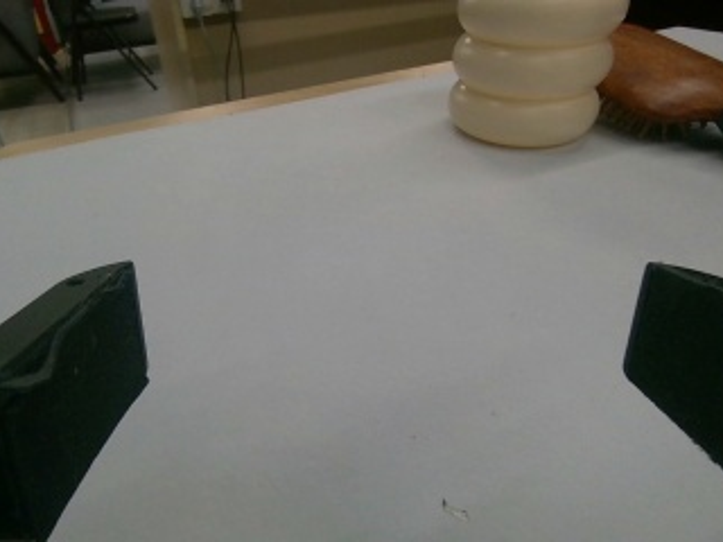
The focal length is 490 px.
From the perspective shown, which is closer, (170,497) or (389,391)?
(170,497)

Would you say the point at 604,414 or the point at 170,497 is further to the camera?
the point at 604,414

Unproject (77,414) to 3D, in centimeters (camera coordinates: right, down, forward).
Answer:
(-4.1, 2.1, 6.8)

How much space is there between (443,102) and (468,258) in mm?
235

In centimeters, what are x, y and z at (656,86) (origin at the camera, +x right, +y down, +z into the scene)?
(19.6, -12.3, 33.6)

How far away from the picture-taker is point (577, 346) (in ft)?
0.62

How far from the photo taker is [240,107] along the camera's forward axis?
0.49m

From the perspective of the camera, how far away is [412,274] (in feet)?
0.75

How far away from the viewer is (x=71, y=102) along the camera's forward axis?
9.226 ft

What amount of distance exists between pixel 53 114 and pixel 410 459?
3.22 meters

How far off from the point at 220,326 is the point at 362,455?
0.270ft

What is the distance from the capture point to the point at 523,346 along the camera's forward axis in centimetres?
19.0

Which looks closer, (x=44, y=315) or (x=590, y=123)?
(x=44, y=315)

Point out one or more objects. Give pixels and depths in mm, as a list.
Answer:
- cup (538, 68): 303 mm

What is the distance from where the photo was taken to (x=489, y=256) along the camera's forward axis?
0.24 metres

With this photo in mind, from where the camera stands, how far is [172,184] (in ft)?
1.01

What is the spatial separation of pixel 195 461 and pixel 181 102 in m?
1.76

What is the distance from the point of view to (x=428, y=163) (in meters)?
0.33
